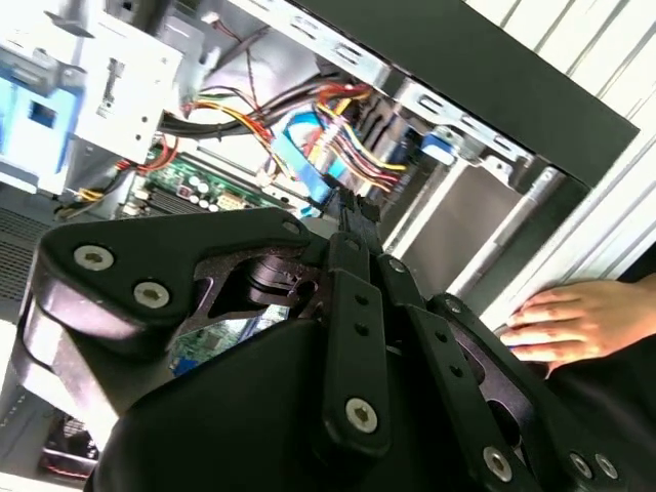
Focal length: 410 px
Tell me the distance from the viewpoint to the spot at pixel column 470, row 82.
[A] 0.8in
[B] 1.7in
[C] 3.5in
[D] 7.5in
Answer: [D]
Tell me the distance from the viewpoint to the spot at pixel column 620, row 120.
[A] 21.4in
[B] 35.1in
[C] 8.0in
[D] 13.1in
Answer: [C]
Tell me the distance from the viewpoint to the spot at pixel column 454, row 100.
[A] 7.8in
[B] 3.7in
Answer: [A]
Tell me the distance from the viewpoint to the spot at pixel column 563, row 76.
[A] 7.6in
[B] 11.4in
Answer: [A]
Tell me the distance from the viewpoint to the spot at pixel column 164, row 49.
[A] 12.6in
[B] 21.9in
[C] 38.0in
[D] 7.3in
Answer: [D]
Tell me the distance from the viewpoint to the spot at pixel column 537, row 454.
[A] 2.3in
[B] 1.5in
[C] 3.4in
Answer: [C]
